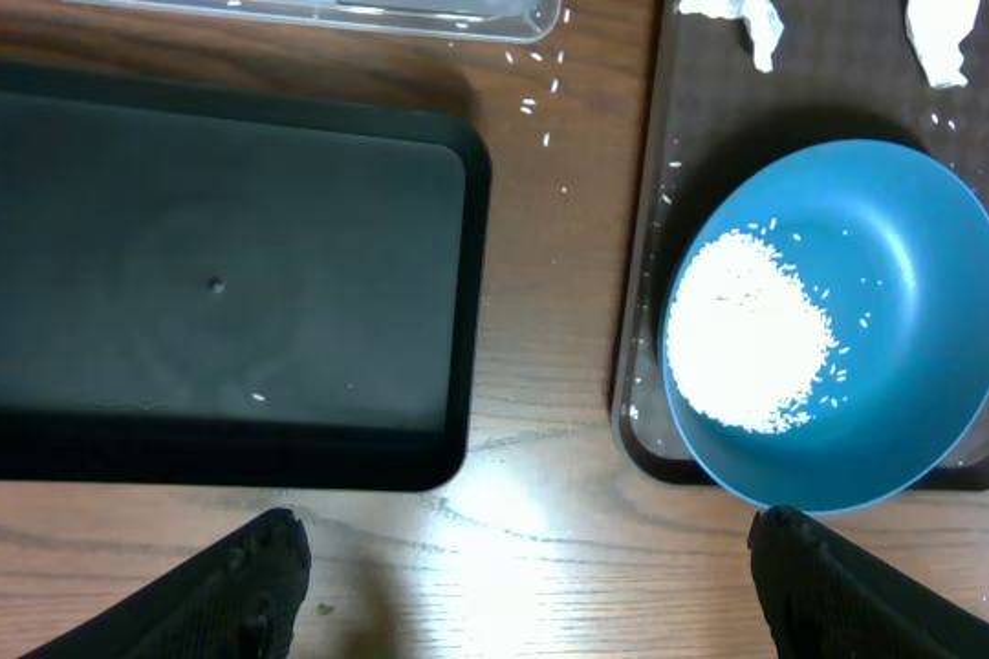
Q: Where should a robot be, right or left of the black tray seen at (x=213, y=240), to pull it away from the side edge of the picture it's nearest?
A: Right
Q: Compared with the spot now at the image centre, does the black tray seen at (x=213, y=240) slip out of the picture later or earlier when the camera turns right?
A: Earlier
